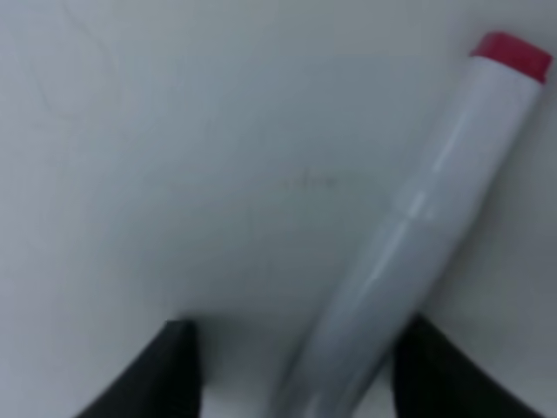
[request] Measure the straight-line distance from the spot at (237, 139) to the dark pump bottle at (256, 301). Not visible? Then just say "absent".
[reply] absent
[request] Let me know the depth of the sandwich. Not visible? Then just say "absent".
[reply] absent
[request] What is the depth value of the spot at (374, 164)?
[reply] 11.3 cm
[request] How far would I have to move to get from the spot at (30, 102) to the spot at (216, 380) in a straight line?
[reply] 7.5 cm
